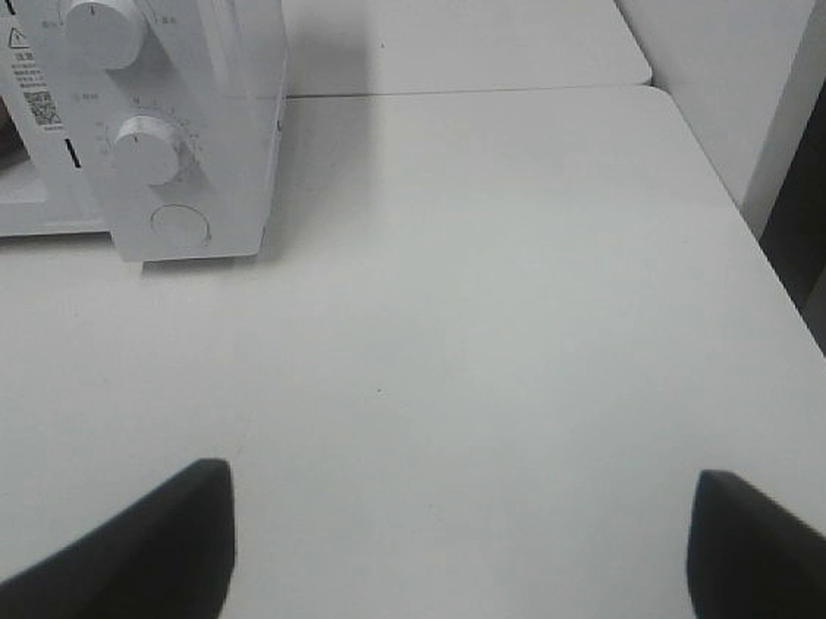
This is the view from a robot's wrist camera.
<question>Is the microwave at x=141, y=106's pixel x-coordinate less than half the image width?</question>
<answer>yes</answer>
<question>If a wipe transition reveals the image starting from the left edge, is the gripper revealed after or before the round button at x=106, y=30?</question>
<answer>after</answer>
